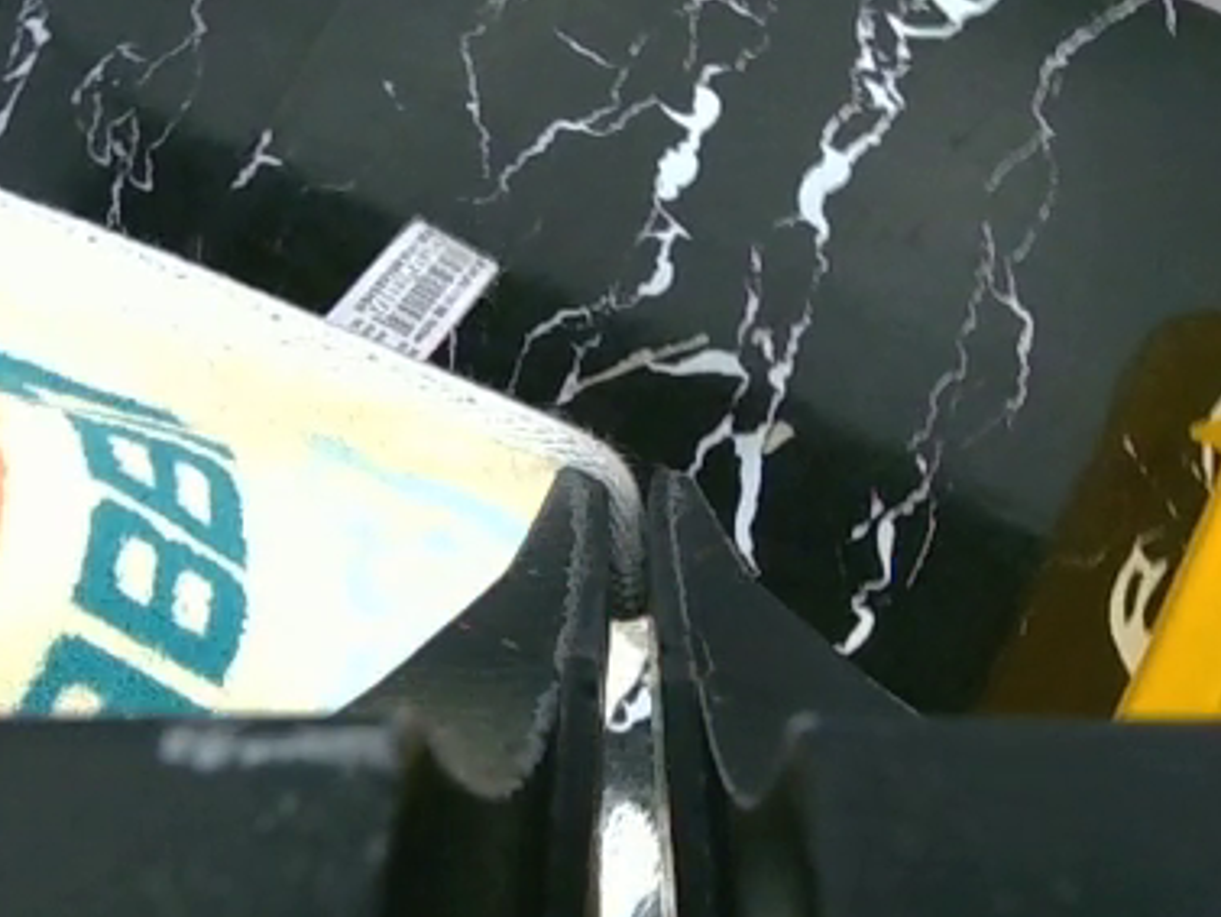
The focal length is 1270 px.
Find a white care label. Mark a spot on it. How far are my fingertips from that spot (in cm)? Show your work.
Where the fingertips would meet: pixel (629, 503), depth ≈ 14.9 cm
White care label: pixel (419, 290), depth ≈ 29.6 cm
Forward = object depth - fingertip depth = 29.6 - 14.9 = 14.7 cm
Right of the fingertips ≈ -5.1 cm
Down from the fingertips ≈ -3.1 cm
Straight-line distance = √(forward² + right² + down²) = √(14.7² + (-5.1)² + (-3.1)²) = 15.9 cm
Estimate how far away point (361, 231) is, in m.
0.300
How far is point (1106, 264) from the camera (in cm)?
28.7
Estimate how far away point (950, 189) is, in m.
0.293
